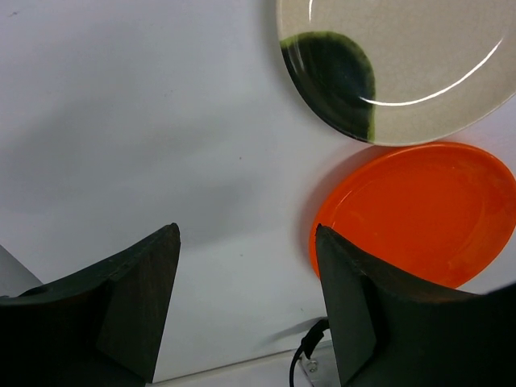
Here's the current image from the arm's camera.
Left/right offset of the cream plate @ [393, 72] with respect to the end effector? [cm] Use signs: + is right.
8.4
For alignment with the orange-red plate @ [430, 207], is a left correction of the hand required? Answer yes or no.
no
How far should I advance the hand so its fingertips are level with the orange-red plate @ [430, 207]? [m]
0.058
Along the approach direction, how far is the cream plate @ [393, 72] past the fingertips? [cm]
9.0
